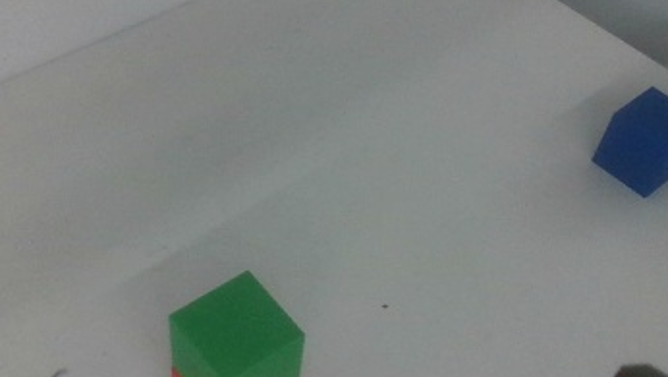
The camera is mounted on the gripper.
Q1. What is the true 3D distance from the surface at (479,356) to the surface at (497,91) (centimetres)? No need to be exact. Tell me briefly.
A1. Just about 25cm.

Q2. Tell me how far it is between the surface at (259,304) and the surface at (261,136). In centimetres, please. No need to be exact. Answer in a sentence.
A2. It's about 25cm.

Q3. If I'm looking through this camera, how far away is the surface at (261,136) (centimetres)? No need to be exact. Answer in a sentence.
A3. It's roughly 67cm from the lens.

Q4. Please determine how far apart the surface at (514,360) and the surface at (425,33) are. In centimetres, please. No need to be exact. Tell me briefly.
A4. Straight line: 33cm.

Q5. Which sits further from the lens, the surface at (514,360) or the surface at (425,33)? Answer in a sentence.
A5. That would be the surface at (425,33).

